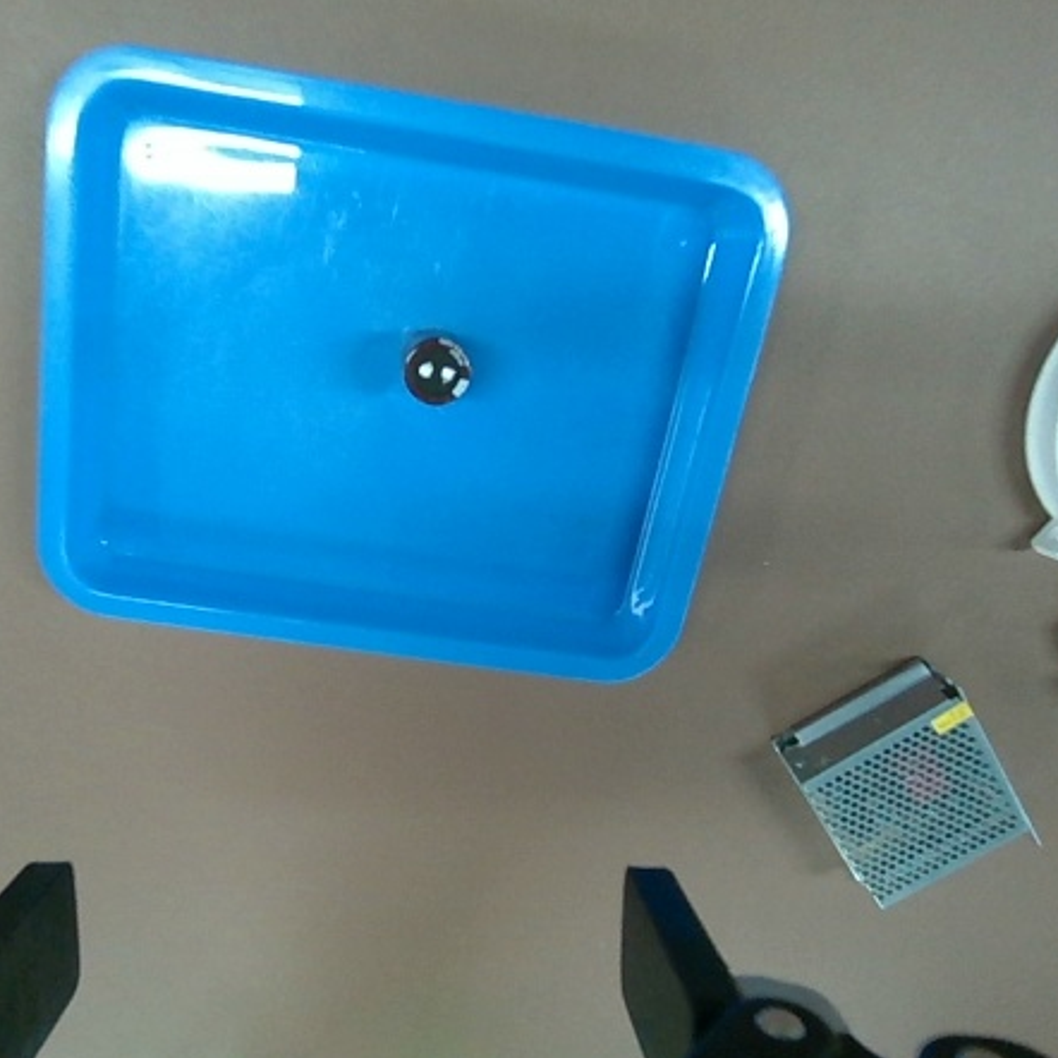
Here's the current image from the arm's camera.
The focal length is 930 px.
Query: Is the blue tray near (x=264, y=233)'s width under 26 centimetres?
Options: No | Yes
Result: No
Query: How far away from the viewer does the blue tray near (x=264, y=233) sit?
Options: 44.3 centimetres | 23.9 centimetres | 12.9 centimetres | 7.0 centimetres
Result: 44.3 centimetres
